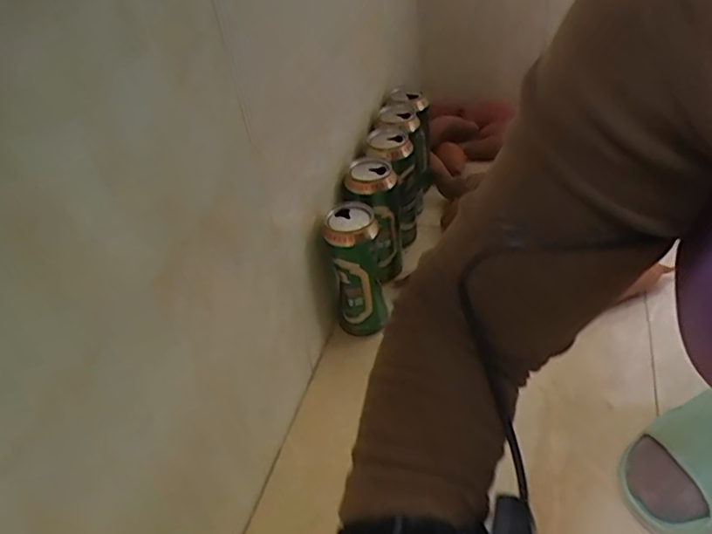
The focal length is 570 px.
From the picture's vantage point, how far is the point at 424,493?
284mm

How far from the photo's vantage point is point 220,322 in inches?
16.88

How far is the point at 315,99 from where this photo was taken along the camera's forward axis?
2.041ft

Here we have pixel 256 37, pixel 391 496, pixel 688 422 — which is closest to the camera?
pixel 391 496

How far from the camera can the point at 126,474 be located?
0.36m

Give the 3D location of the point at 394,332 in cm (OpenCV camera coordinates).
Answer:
(2.4, 4.0, 34.3)

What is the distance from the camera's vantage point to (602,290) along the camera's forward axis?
30.2 cm

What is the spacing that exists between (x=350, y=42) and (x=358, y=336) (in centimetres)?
35.3

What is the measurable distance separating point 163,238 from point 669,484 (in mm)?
463

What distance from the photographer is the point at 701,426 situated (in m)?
0.52

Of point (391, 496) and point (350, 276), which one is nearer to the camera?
point (391, 496)

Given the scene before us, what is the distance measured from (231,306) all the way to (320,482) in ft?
0.73

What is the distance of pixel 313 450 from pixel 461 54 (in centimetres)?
72.5

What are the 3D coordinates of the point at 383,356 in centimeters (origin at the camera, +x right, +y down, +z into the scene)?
(1.7, 5.4, 34.4)

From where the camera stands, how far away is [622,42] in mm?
227

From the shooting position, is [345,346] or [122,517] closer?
[122,517]

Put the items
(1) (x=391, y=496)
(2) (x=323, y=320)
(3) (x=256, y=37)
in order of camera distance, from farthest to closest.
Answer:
(2) (x=323, y=320) → (3) (x=256, y=37) → (1) (x=391, y=496)

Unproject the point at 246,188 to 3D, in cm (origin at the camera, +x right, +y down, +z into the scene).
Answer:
(-9.0, -6.5, 46.3)

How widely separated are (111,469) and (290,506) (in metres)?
0.23

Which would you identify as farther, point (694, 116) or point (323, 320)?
point (323, 320)

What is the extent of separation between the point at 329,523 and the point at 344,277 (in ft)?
0.81

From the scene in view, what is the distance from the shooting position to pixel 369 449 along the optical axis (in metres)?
0.30

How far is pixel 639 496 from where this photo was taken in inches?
19.31
